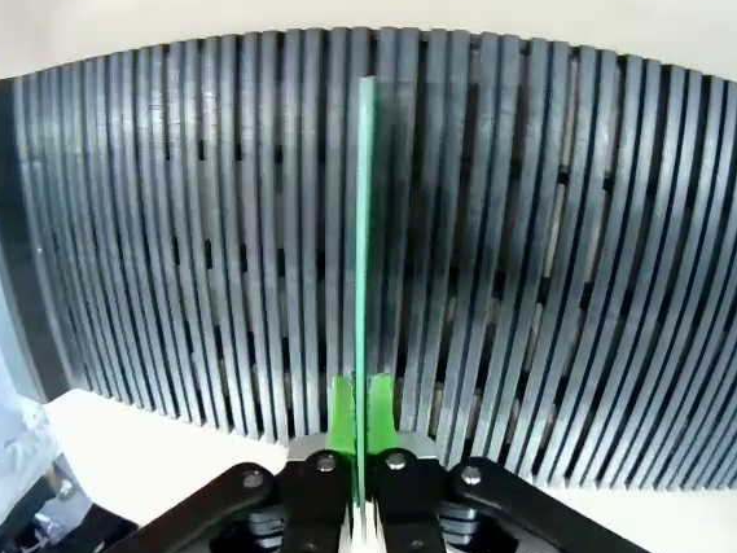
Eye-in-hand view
i need the depth for the surface at [490, 93]
Answer in mm. Answer: About 132 mm.
In this picture, how far from the camera is the surface at [11, 44], in mm? Answer: About 181 mm.
Give me the range from the camera to the surface at [147, 140]. Answer in mm. Answer: About 162 mm.
Tell me the distance from the viewpoint to the surface at [412, 411]. Answer in mm. Answer: About 180 mm.
